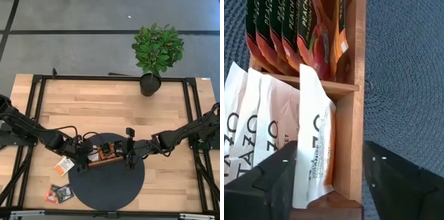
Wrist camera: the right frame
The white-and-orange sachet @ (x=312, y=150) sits 0.012 m from the gripper's fingertips.
